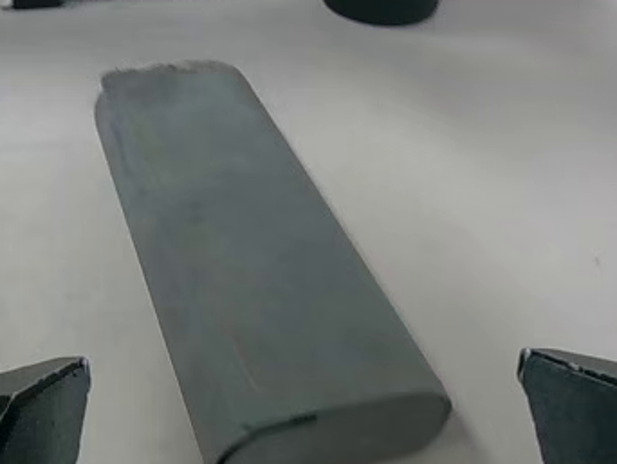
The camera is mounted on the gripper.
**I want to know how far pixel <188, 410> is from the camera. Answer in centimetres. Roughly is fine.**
16

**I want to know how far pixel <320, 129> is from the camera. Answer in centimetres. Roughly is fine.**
27

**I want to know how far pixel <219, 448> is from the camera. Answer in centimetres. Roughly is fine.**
15

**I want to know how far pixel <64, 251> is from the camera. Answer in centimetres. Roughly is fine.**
21

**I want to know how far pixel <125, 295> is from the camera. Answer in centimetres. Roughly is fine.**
20

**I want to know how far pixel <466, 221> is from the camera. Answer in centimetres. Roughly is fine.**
24

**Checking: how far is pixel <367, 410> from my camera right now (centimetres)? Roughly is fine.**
16

